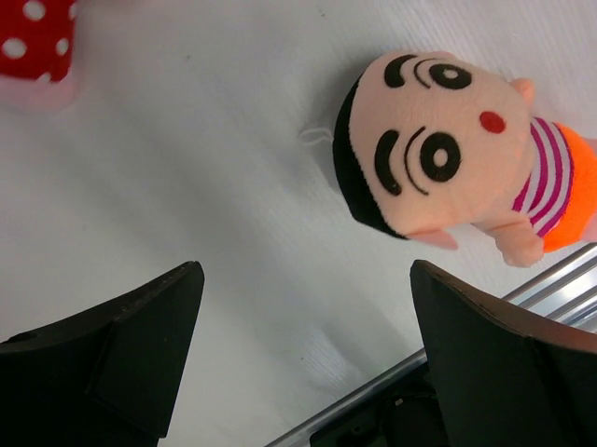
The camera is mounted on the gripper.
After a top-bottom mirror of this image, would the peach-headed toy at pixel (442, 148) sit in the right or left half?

right

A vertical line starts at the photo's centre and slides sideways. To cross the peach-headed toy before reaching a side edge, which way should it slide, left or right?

right

